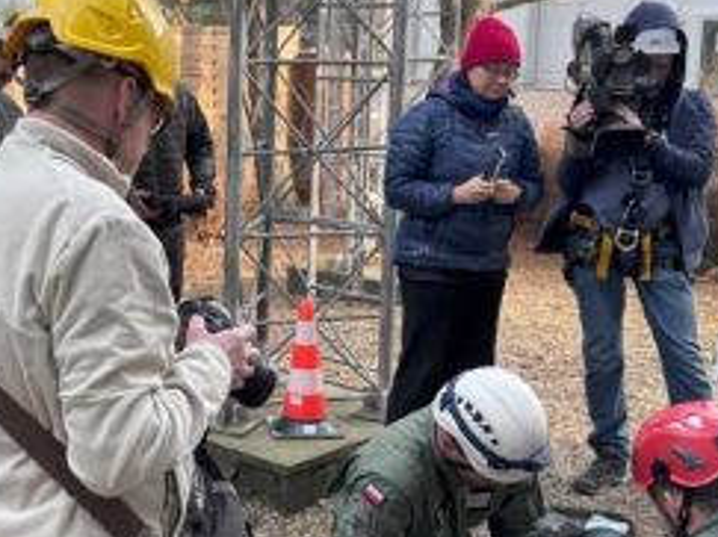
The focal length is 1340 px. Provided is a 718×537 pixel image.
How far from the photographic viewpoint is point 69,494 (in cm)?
193

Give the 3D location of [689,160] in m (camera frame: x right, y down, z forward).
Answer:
(1.36, -0.45, 5.74)

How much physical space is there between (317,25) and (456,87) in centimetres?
412

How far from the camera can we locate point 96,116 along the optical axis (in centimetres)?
198

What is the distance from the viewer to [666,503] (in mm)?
3135

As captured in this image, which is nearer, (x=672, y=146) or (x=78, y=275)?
(x=78, y=275)

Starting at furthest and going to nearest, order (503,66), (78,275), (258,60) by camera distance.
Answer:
(258,60) > (503,66) > (78,275)

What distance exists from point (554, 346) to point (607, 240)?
389cm

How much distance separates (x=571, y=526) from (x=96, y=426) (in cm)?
335

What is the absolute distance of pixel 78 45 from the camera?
1.92 metres

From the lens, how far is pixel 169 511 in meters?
2.04

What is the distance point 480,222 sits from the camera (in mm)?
5597

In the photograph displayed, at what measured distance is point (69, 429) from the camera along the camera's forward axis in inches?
73.2

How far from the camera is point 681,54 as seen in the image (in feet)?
19.1

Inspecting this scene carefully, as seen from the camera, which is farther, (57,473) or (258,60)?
(258,60)

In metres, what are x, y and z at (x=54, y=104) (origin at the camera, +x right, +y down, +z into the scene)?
(-0.46, -0.25, 1.97)

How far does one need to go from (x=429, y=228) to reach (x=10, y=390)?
3813mm

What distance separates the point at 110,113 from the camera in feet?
6.53

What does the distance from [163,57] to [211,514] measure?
0.74m

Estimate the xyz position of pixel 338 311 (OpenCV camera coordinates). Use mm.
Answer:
(-160, 314, 9885)

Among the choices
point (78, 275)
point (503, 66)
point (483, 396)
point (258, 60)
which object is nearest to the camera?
point (78, 275)

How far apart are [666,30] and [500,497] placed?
2.57 meters
